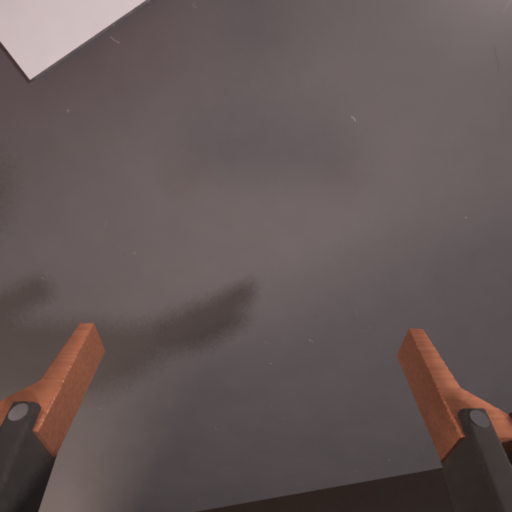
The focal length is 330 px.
remaining gripper advance to the point at (x=343, y=189) ... 72 millimeters
the point at (x=338, y=14) fingertip range ... 124 millimeters
the point at (x=22, y=300) lateral position vs fingertips ... 149 millimeters left
left/right shift for the point at (x=343, y=189) ... 44 millimeters right
